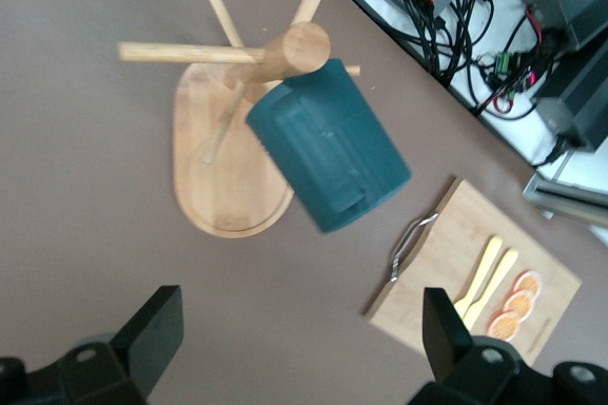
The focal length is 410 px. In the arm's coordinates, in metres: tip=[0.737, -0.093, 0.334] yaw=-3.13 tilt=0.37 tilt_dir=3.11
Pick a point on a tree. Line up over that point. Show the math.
Tree: at (215, 182)
Spot straight below the gripper: (217, 184)
Offset right in the image ≈ -0.002 m
Offset up in the image ≈ 0.002 m
Image right, in the arm's axes = (cos(yaw), sin(yaw)) = (cos(-3.13), sin(-3.13)) = (-1.000, -0.012)
Image up, in the arm's axes = (-sin(yaw), cos(yaw)) = (0.012, -1.000)
Move = offset right · image right + offset up · image up = -0.002 · (-1.000, -0.012) + 0.002 · (0.012, -1.000) = (0.002, -0.002) m
Target = tip + move = (0.737, -0.093) + (0.002, -0.002) = (0.739, -0.095) m
Distance to move = √(0.002² + (-0.002)²) = 0.003 m
Lined up before the move (within 0.02 m)? 0.003 < 0.02, so yes
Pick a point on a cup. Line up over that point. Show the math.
Cup: at (327, 146)
Spot straight below the gripper: (217, 184)
Offset right in the image ≈ 0.039 m
Offset up in the image ≈ 0.060 m
Image right, in the arm's axes = (cos(yaw), sin(yaw)) = (cos(-3.13), sin(-3.13)) = (-1.000, -0.012)
Image up, in the arm's axes = (-sin(yaw), cos(yaw)) = (0.012, -1.000)
Move = offset right · image right + offset up · image up = 0.039 · (-1.000, -0.012) + 0.060 · (0.012, -1.000) = (-0.038, -0.060) m
Target = tip + move = (0.737, -0.093) + (-0.038, -0.060) = (0.699, -0.153) m
Distance to move = √((-0.038)² + (-0.060)²) = 0.071 m
Lined up before the move (within 0.02 m)? 0.071 ≥ 0.02, so no
